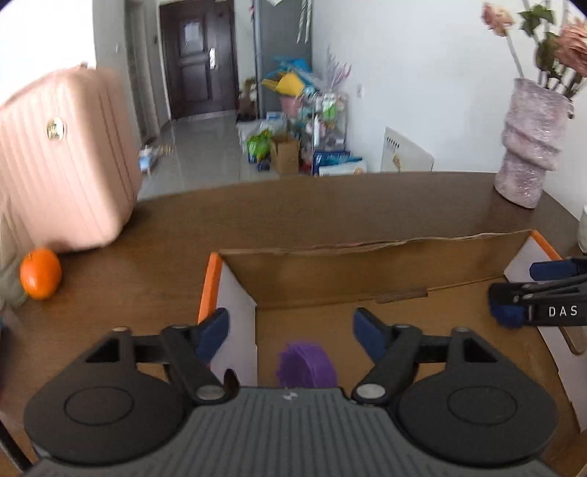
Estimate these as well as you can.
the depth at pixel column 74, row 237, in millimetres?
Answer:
279 millimetres
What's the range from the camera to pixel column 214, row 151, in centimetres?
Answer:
267.8 centimetres
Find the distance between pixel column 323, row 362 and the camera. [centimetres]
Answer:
13.9 centimetres
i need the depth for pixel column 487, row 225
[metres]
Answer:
0.340 metres
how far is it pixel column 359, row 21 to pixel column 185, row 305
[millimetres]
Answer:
1828 millimetres
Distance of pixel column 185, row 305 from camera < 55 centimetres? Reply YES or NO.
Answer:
YES
